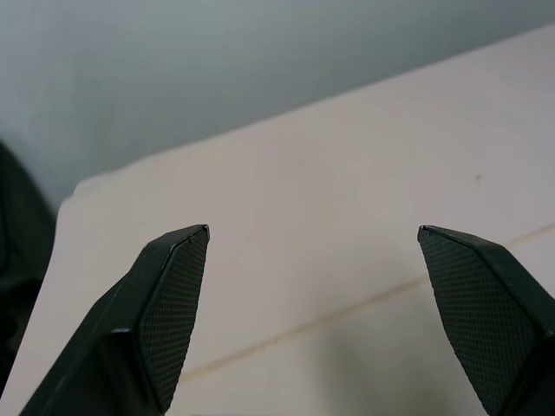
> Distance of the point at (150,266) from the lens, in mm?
Somewhere near 69 millimeters.
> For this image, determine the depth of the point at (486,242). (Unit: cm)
The depth is 7.8 centimeters.
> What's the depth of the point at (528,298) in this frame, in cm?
That's 6.2 centimeters.
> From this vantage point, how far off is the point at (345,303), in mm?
It's 261 millimeters away.
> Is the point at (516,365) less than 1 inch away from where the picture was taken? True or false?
false
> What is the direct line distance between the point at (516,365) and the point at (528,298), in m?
I'd say 0.013 meters.
